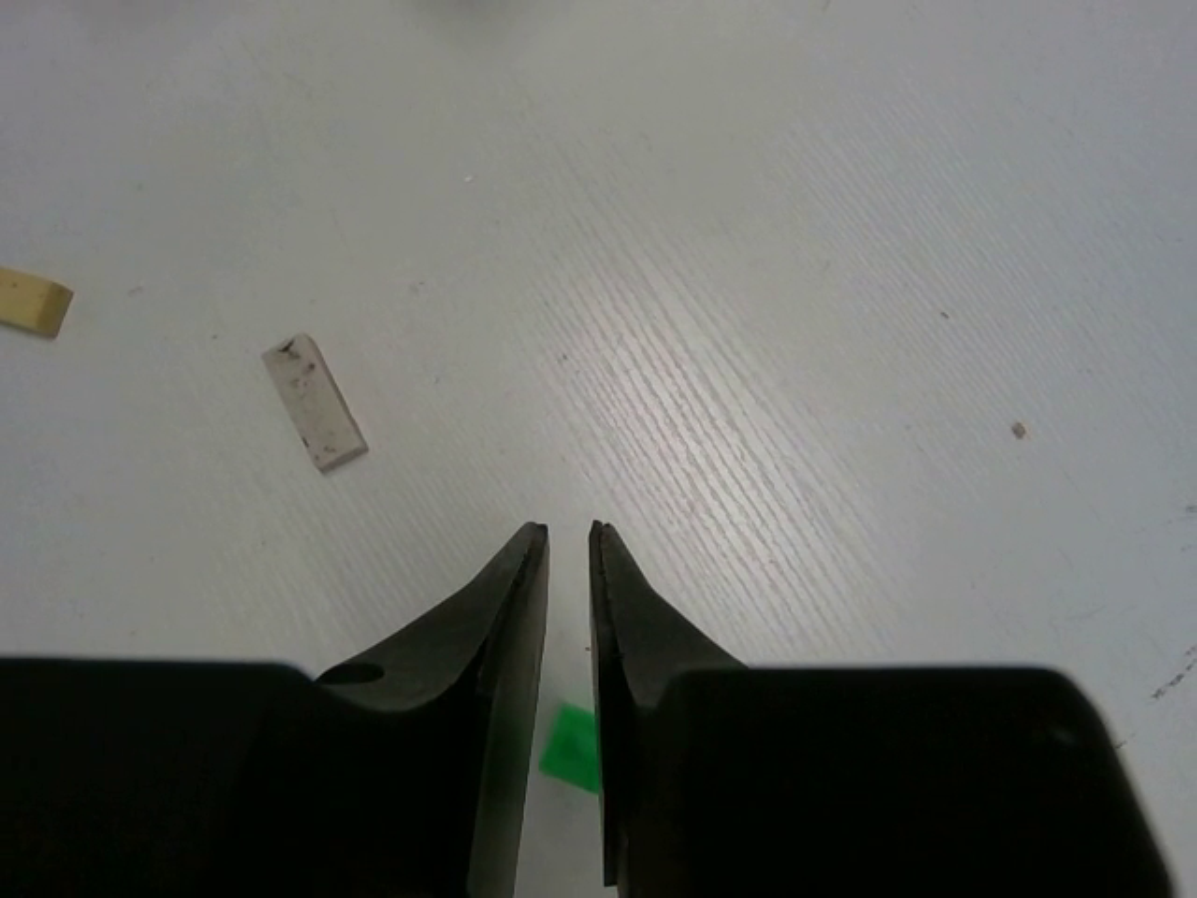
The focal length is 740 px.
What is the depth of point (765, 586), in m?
0.290
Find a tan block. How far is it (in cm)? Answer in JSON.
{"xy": [32, 300], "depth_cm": 30.4}
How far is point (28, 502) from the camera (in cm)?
30.4
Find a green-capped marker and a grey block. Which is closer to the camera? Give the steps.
Green-capped marker: pixel (571, 745), depth ≈ 27.2 cm
Grey block: pixel (315, 399), depth ≈ 30.1 cm
Comparison: 27.2 < 30.1
Closer to the camera: green-capped marker
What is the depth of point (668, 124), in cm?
31.8
